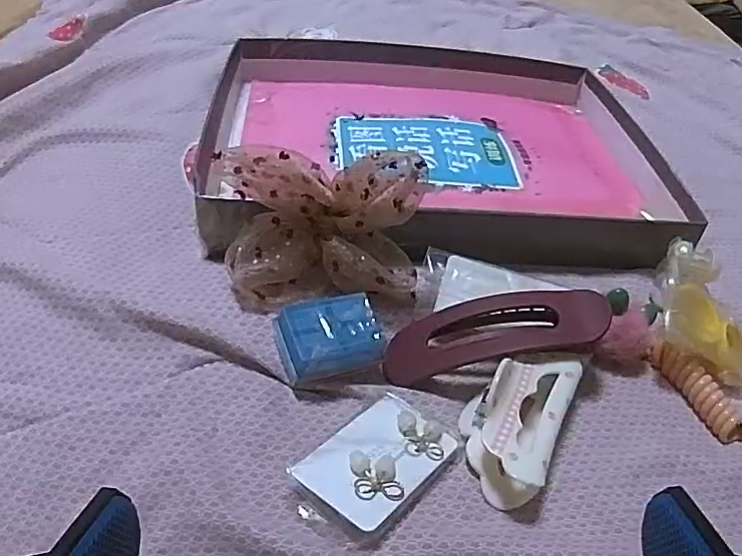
The distance from the camera to the earring card at x=374, y=472 is 233mm.
The range from the camera to the dotted tulle bow at x=324, y=226 is 286mm.
The estimated width of the blue box at x=329, y=342 is 47mm.
The actual distance between the maroon hair clip at x=494, y=322 and the bag at x=705, y=327 is close to 121mm.
Of the shallow dark tray at x=675, y=196 and the blue box at x=329, y=342, the one farther from the camera is the shallow dark tray.
